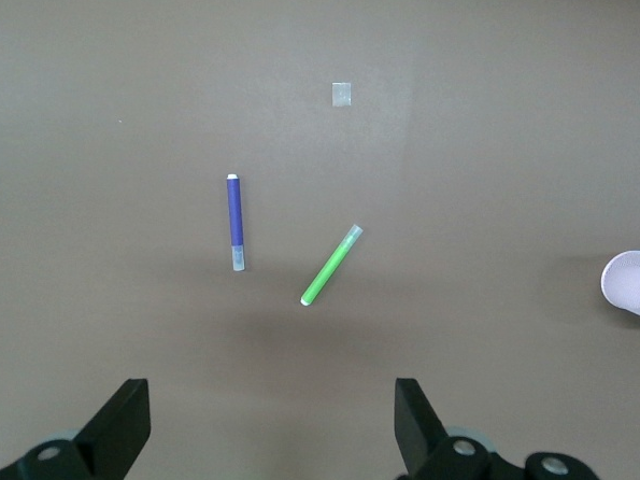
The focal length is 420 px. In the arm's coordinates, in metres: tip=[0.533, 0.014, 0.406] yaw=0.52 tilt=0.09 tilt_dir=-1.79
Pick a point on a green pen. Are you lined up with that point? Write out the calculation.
Green pen: pixel (331, 267)
Where the gripper would land: (310, 228)
Offset right in the picture ≈ 0.028 m
Offset up in the picture ≈ -0.051 m
Picture right, in the arm's axes = (cos(yaw), sin(yaw)) = (cos(0.52), sin(0.52)) = (0.868, 0.497)
Picture up, in the arm's axes = (-sin(yaw), cos(yaw)) = (-0.497, 0.868)
Move = offset right * picture right + offset up * picture up = 0.028 * (0.868, 0.497) + (-0.051) * (-0.497, 0.868) = (0.050, -0.030) m
Goal = tip + move = (0.533, 0.014) + (0.050, -0.030) = (0.583, -0.016) m
Distance to move = sqrt(0.050^2 + (-0.030)^2) = 0.058 m
Lined up (within 0.02 m)? 0.058 >= 0.02, so no
